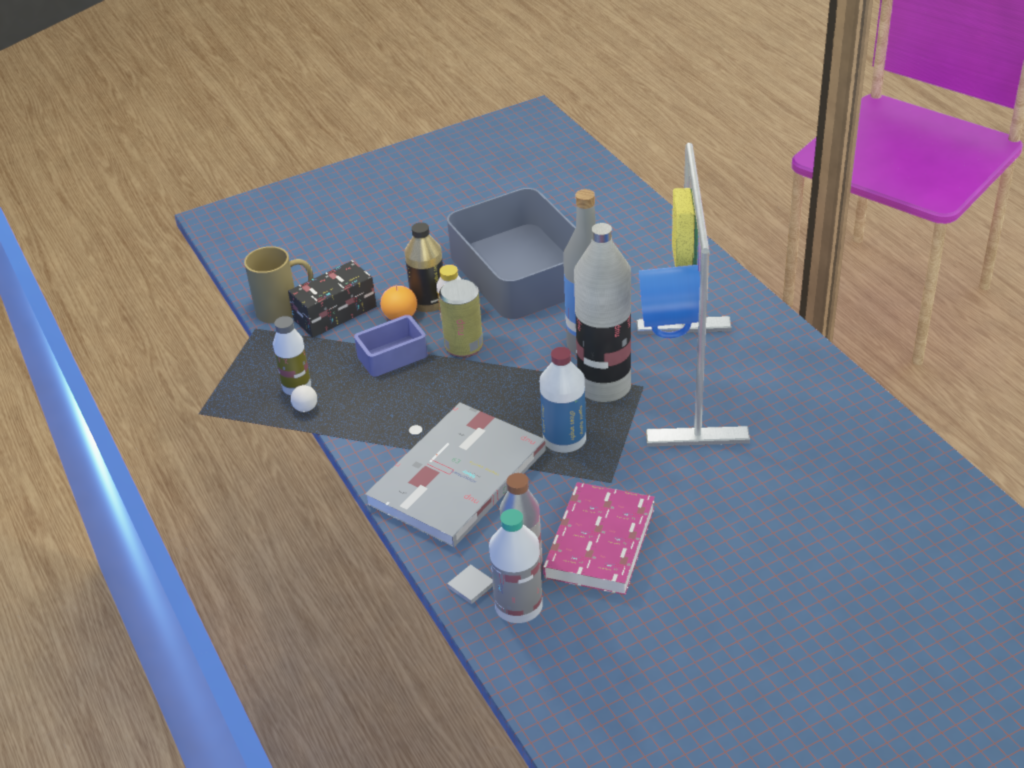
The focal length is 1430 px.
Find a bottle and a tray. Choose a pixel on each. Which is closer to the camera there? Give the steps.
Bottle: at (563, 403), depth ~ 217.6 cm
Tray: at (391, 345), depth ~ 246.3 cm
Compare the depths: 217.6 < 246.3
Closer to the camera: bottle
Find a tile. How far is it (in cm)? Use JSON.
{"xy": [470, 584], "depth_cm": 203.9}
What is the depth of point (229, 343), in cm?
384.6
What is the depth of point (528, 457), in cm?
220.8
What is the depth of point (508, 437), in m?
2.243
